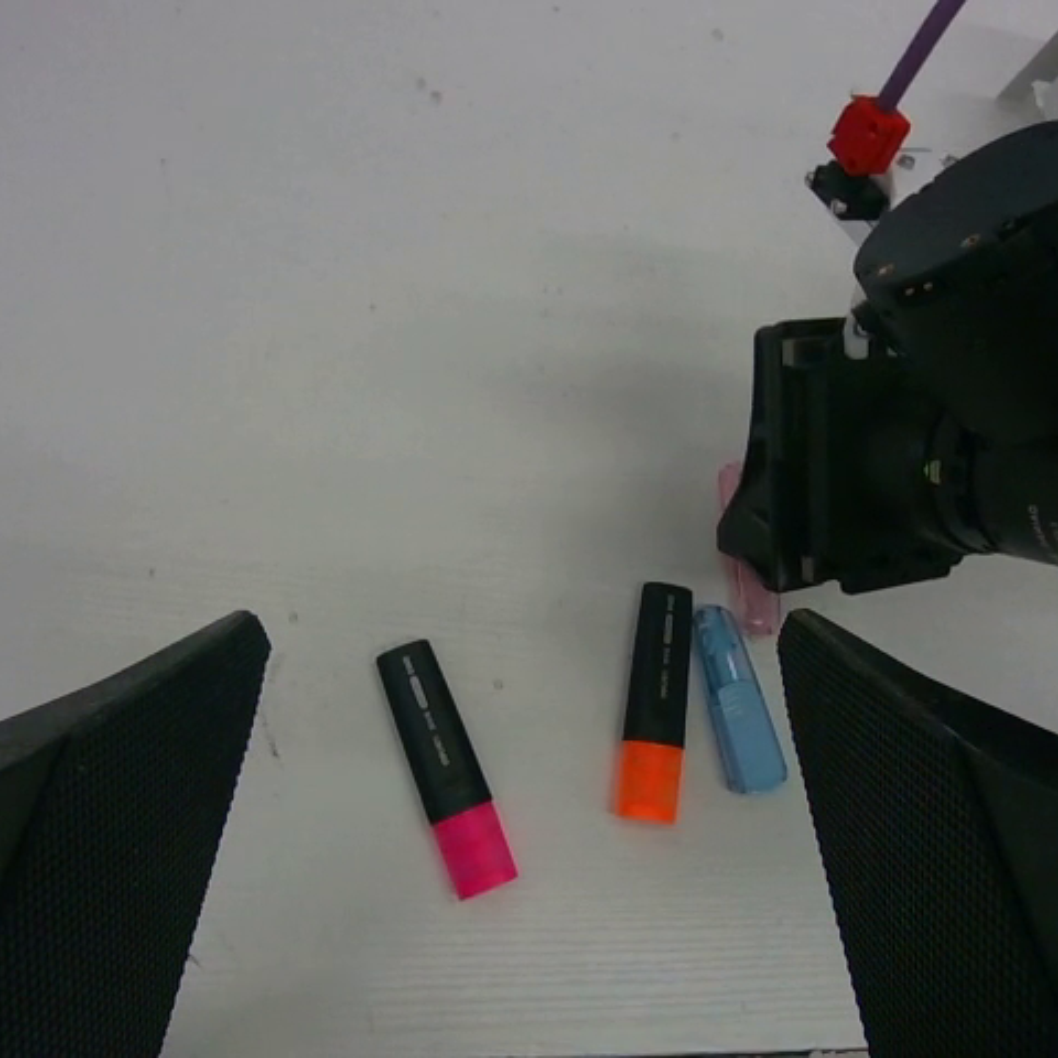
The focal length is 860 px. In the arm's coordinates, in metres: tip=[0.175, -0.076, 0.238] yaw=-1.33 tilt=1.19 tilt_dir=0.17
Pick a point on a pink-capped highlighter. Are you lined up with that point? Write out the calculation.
Pink-capped highlighter: pixel (452, 792)
Spot straight below the gripper: (437, 769)
Error right in the picture: about 0.007 m
Error up in the picture: about -0.009 m
Picture right, in the arm's axes = (cos(yaw), sin(yaw)) = (cos(-1.33), sin(-1.33)) = (0.238, -0.971)
Picture up, in the arm's axes = (-sin(yaw), cos(yaw)) = (0.971, 0.238)
Move = error right * picture right + error up * picture up = 0.007 * (0.238, -0.971) + (-0.009) * (0.971, 0.238) = (-0.007, -0.009) m
Goal = tip + move = (0.175, -0.076) + (-0.007, -0.009) = (0.168, -0.085) m
Length of the move = sqrt((-0.007)^2 + (-0.009)^2) = 0.011 m
Lined up (within 0.02 m)? 0.011 < 0.02, so yes
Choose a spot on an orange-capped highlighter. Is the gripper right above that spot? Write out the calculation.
Orange-capped highlighter: pixel (655, 721)
Spot straight below the gripper: (437, 769)
Error right in the picture: about 0.093 m
Error up in the picture: about 0.021 m
Picture right, in the arm's axes = (cos(yaw), sin(yaw)) = (cos(-1.33), sin(-1.33)) = (0.238, -0.971)
Picture up, in the arm's axes = (-sin(yaw), cos(yaw)) = (0.971, 0.238)
Move = error right * picture right + error up * picture up = 0.093 * (0.238, -0.971) + 0.021 * (0.971, 0.238) = (0.043, -0.085) m
Goal = tip + move = (0.175, -0.076) + (0.043, -0.085) = (0.218, -0.161) m
Length of the move = sqrt(0.043^2 + (-0.085)^2) = 0.095 m
Lined up (within 0.02 m)? 0.095 >= 0.02, so no
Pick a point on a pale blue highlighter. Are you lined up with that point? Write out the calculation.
Pale blue highlighter: pixel (752, 759)
Spot straight below the gripper: (437, 769)
Error right in the picture: about 0.137 m
Error up in the picture: about 0.005 m
Picture right, in the arm's axes = (cos(yaw), sin(yaw)) = (cos(-1.33), sin(-1.33)) = (0.238, -0.971)
Picture up, in the arm's axes = (-sin(yaw), cos(yaw)) = (0.971, 0.238)
Move = error right * picture right + error up * picture up = 0.137 * (0.238, -0.971) + 0.005 * (0.971, 0.238) = (0.037, -0.132) m
Goal = tip + move = (0.175, -0.076) + (0.037, -0.132) = (0.212, -0.208) m
Length of the move = sqrt(0.037^2 + (-0.132)^2) = 0.137 m
Lined up (within 0.02 m)? 0.137 >= 0.02, so no
